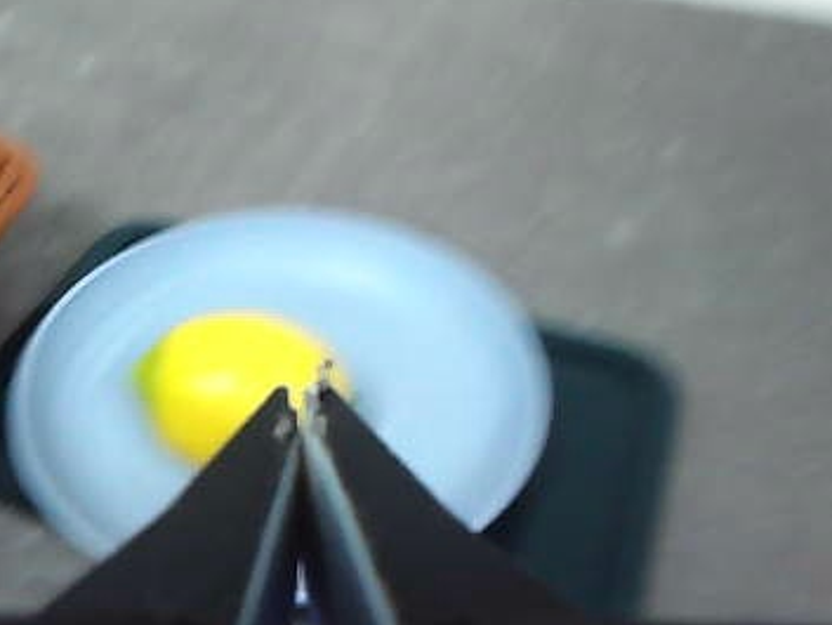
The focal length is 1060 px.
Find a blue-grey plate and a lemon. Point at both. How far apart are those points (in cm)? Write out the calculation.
Blue-grey plate: pixel (437, 347), depth ≈ 43.2 cm
Lemon: pixel (213, 371), depth ≈ 36.2 cm
Difference in the image plane ≈ 8.5 cm
Depth difference = 43.2 - 36.2 = 7.0 cm
Distance = √(difference in the image plane² + depth difference²) = √(8.5² + 7.0²) = 11.0 cm
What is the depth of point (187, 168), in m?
0.56
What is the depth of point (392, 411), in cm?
41.1
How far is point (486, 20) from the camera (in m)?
0.68
